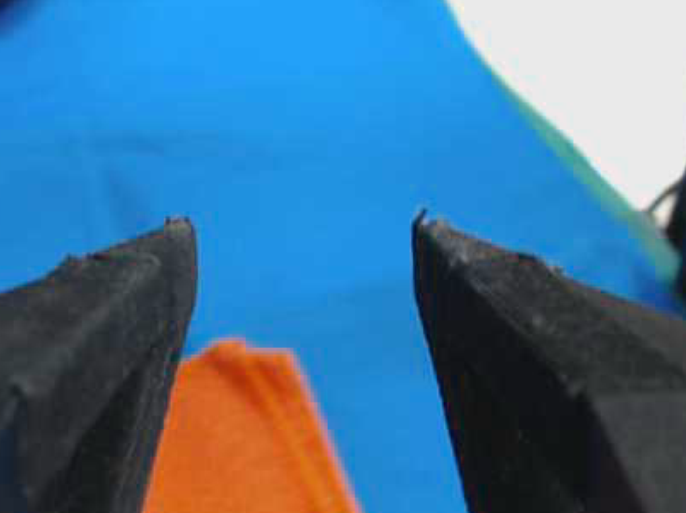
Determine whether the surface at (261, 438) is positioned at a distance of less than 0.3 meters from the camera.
Nope.
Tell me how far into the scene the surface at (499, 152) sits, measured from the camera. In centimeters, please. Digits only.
60.5
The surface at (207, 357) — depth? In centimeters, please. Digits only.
47.8
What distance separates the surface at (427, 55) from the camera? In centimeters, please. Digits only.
66.3
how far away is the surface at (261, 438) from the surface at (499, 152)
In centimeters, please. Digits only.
23.4
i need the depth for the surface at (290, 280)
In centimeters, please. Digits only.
53.8
